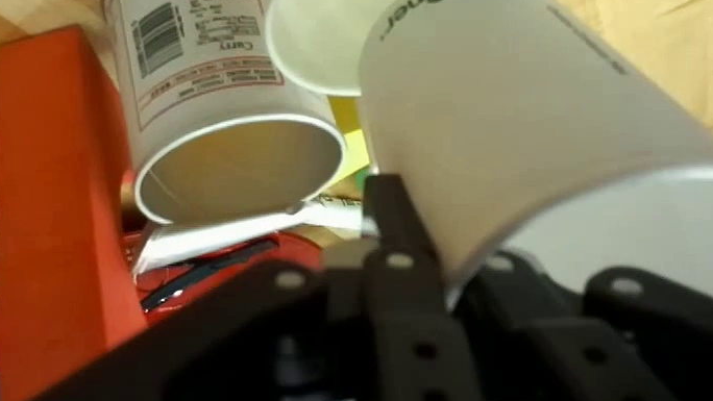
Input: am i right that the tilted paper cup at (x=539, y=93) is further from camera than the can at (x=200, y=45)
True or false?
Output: false
